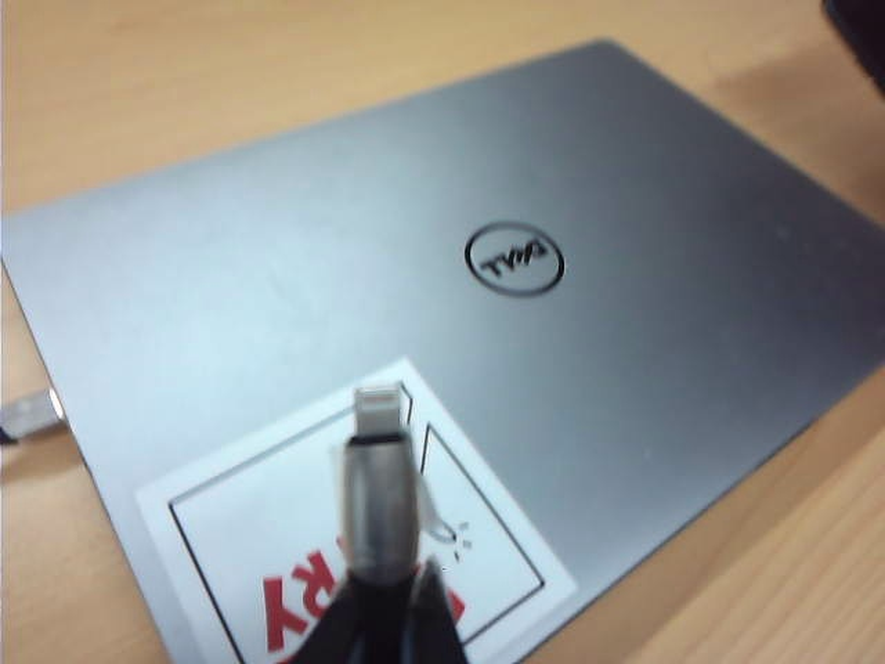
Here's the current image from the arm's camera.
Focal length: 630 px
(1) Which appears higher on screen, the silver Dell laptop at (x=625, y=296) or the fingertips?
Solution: the silver Dell laptop at (x=625, y=296)
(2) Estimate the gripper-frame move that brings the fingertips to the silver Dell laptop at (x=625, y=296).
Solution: right by 7.4cm / down by 2.7cm / forward by 15.7cm
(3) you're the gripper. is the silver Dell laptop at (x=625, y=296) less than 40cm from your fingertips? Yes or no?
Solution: yes
